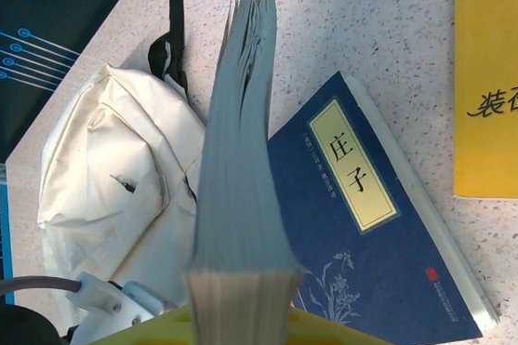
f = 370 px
The cream label: how long? No need to be exact. Tell me briefly.
Answer:
90 millimeters end to end.
how far away is the yellow book from the camera in this shot
No need to be exact. Tell me briefly.
Answer:
The depth is 219 millimeters.
depth from camera for the bag
No need to be exact. Tell me briefly.
Answer:
The camera is 455 millimeters from the bag.
